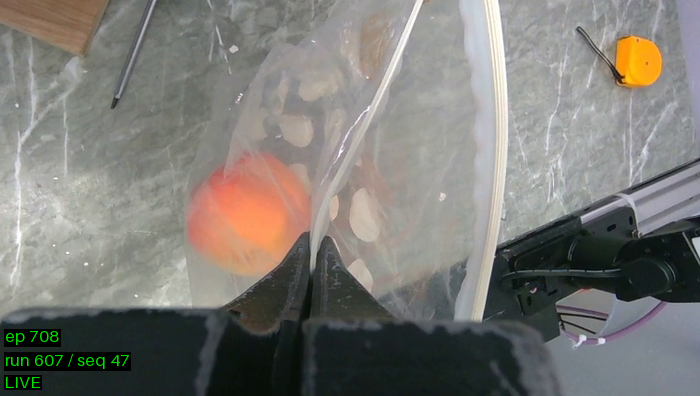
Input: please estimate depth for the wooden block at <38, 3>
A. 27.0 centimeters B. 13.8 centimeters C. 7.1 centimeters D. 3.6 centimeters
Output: A. 27.0 centimeters
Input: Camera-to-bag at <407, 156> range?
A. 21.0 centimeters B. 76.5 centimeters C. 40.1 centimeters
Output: C. 40.1 centimeters
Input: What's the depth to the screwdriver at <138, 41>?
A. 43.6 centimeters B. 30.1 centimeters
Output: B. 30.1 centimeters
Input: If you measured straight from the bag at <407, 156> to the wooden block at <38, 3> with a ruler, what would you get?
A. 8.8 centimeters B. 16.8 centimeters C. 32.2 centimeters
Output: C. 32.2 centimeters
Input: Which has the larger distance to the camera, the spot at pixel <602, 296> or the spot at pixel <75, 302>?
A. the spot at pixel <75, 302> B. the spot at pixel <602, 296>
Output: B. the spot at pixel <602, 296>
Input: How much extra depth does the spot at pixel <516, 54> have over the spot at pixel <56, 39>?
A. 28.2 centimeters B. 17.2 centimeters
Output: B. 17.2 centimeters
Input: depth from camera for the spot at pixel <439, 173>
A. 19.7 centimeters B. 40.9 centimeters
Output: B. 40.9 centimeters
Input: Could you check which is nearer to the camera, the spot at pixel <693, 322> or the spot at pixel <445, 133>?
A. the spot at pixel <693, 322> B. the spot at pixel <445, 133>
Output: B. the spot at pixel <445, 133>
